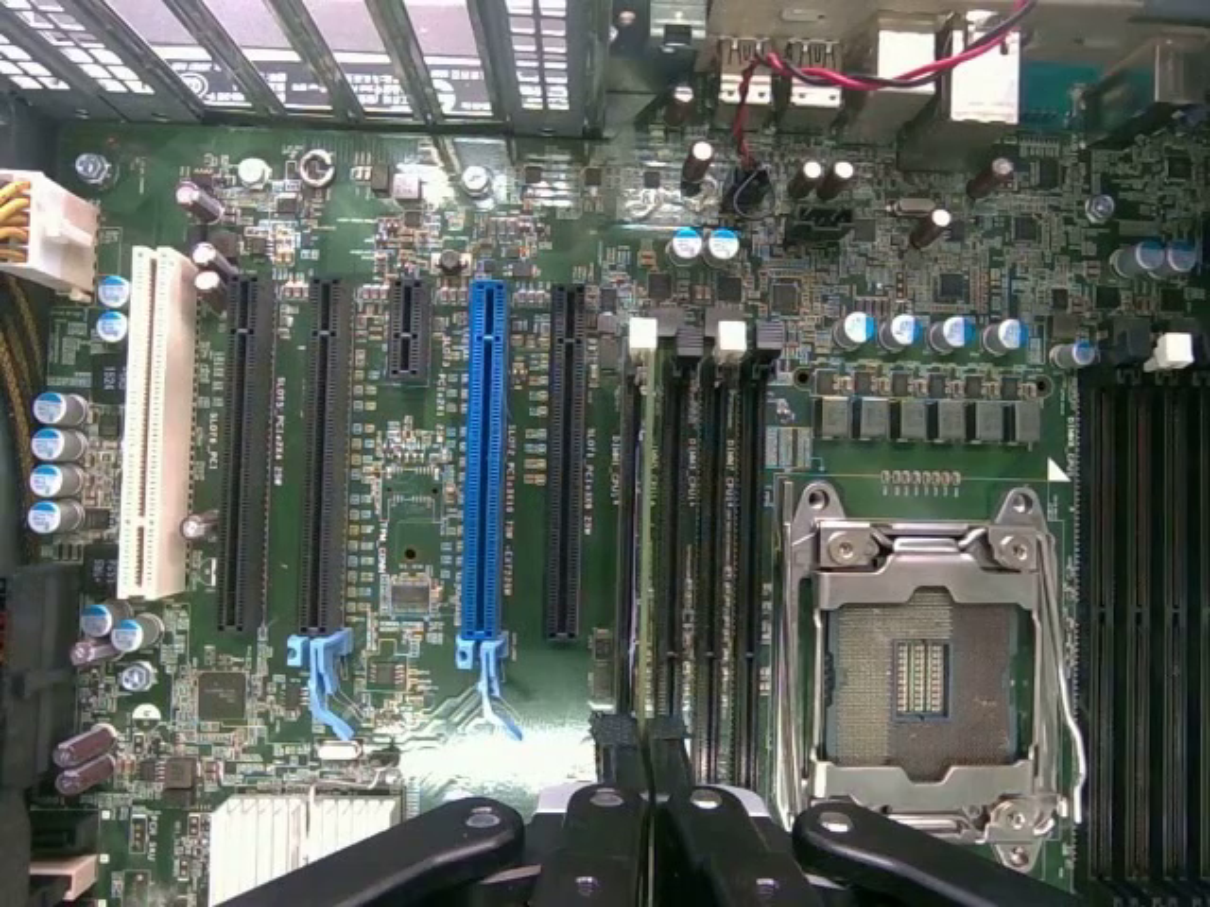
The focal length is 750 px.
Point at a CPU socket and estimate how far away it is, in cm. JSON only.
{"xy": [927, 662], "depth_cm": 19.5}
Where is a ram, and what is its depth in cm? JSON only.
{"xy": [649, 547], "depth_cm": 18.7}
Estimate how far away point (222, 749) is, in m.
0.19
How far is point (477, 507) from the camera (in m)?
0.19
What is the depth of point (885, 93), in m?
0.18
